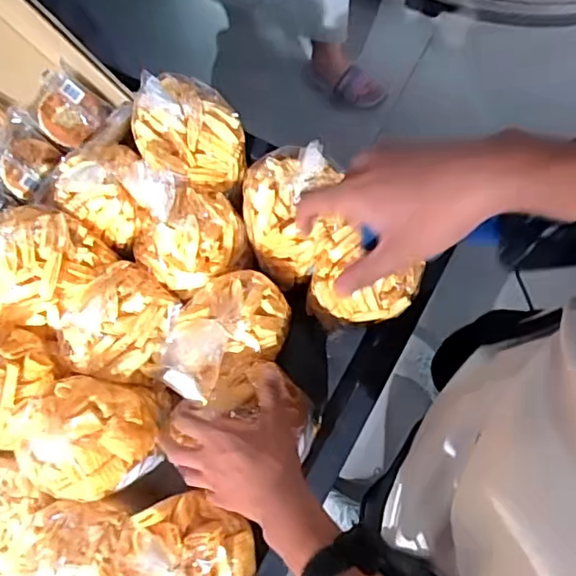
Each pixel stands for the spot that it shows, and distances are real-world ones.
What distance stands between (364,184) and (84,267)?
1.298 ft

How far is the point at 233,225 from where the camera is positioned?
671 millimetres

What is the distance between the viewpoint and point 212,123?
654mm

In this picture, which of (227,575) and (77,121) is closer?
(227,575)

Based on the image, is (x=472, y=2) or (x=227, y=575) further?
(x=472, y=2)

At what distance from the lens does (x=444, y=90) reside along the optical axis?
1827 mm

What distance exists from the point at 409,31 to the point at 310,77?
355mm

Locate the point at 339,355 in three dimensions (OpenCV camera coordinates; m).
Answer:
(0.068, 0.088, 0.745)

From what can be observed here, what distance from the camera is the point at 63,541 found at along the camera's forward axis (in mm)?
582

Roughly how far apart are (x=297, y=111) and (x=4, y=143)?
45.37 inches

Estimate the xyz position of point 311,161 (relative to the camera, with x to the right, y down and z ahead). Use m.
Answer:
(0.024, -0.128, 0.574)

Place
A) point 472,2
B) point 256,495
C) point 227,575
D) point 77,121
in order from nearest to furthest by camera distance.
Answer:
point 256,495 → point 227,575 → point 77,121 → point 472,2

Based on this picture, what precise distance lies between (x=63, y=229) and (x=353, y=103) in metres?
1.245

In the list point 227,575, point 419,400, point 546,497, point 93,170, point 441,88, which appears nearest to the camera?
point 546,497

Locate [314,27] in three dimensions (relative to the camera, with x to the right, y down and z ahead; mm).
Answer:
(66, -644, 1403)

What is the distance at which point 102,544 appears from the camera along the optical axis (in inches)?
22.67

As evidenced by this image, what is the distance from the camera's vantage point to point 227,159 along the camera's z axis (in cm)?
68.3

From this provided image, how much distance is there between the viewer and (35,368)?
0.602 m

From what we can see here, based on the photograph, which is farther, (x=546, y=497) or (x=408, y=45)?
(x=408, y=45)

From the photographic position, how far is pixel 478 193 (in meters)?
0.323

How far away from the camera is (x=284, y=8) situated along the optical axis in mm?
1359

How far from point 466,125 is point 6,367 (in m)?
1.816

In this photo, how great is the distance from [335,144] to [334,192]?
4.973 feet
